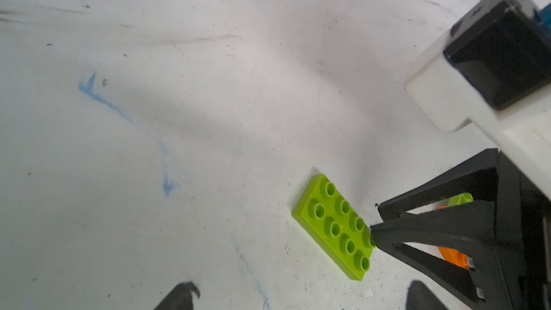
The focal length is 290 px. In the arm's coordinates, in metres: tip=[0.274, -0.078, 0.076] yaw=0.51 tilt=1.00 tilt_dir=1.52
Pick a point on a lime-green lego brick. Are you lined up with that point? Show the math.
Lime-green lego brick: pixel (333, 227)
Where the gripper would land if lowered vertically: (203, 273)
Offset right in the picture ≈ 0.081 m
Offset up in the picture ≈ 0.019 m
Picture right, in the arm's axes = (cos(yaw), sin(yaw)) = (cos(0.51), sin(0.51)) = (0.873, 0.488)
Picture up, in the arm's axes = (-sin(yaw), cos(yaw)) = (-0.488, 0.873)
Move = offset right × picture right + offset up × picture up = 0.081 × (0.873, 0.488) + 0.019 × (-0.488, 0.873) = (0.061, 0.056) m
New position = tip + move = (0.274, -0.078) + (0.061, 0.056) = (0.335, -0.022) m
Distance to move = √(0.061² + 0.056²) = 0.083 m
Lined up (within 0.02 m)? 0.083 ≥ 0.02, so no
